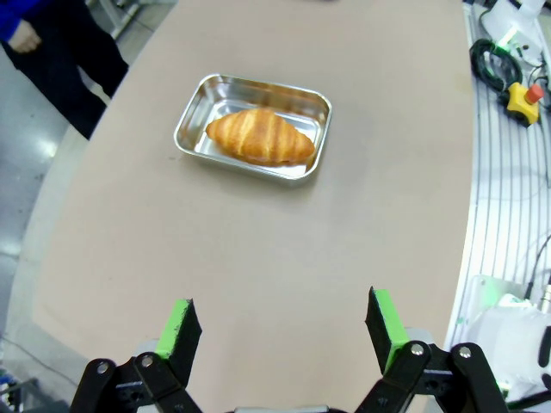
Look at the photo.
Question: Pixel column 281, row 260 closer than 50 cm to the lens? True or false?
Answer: True.

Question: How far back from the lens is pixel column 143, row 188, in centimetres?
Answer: 42.1 cm.

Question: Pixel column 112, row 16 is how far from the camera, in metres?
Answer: 1.615 m.

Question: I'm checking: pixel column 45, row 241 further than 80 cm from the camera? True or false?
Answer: True.

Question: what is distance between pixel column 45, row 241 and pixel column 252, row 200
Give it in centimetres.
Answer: 159.1 cm.

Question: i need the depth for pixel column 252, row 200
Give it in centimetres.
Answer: 40.7 cm.

